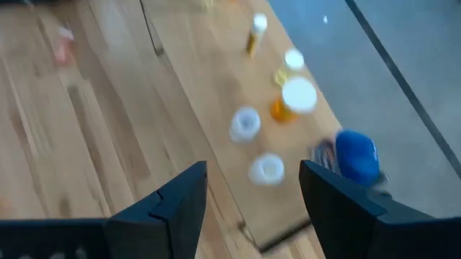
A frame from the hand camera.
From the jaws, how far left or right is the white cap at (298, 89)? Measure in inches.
right: 2.7 inches
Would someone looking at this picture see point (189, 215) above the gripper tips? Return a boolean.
false
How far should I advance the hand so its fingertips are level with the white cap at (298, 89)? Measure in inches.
7.6 inches
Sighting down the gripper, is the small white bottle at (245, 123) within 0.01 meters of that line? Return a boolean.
false
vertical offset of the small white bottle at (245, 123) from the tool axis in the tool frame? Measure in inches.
down: 1.3 inches
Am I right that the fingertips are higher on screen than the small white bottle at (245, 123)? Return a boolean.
false
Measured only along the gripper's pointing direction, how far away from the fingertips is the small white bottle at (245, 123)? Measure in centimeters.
16.6 centimeters
